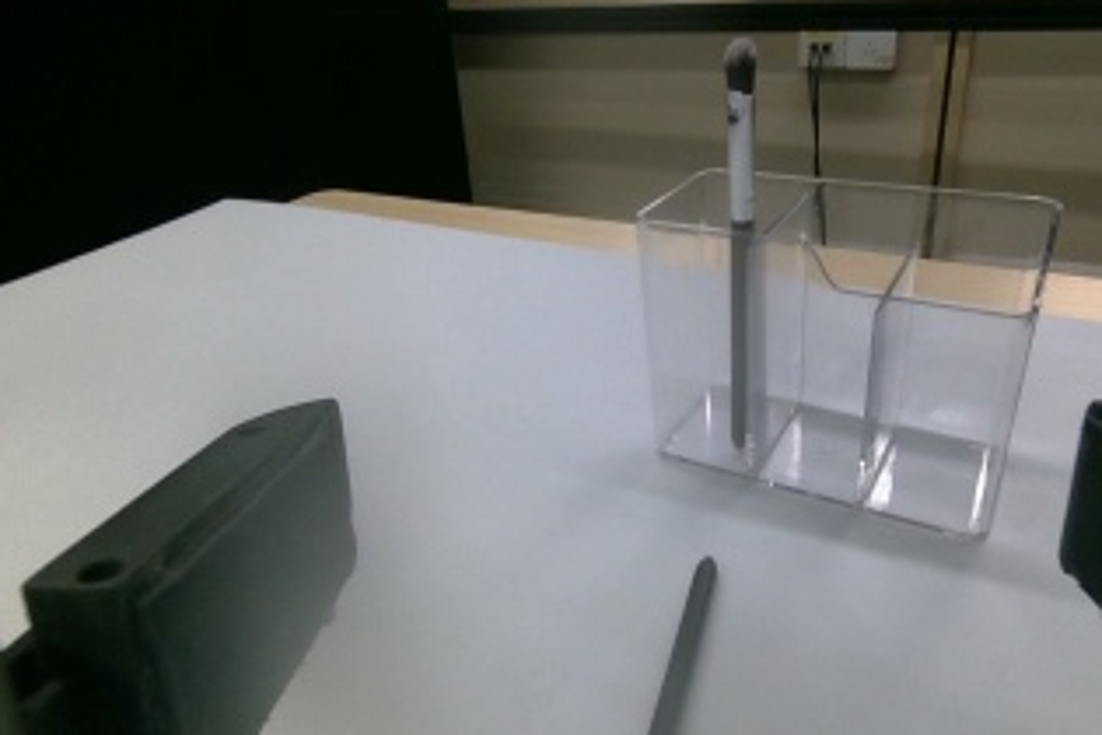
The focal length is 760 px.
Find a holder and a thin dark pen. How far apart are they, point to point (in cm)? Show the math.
Holder: pixel (844, 316), depth ≈ 23.8 cm
Thin dark pen: pixel (704, 579), depth ≈ 24.7 cm
Difference in the image plane ≈ 9.5 cm
Depth difference = 24.7 - 23.8 = 0.9 cm
Straight-line distance = √(difference in the image plane² + depth difference²) = √(9.5² + 0.9²) = 9.5 cm
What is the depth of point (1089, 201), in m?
1.362
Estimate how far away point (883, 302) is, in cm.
22.9
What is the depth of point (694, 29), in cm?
113.1
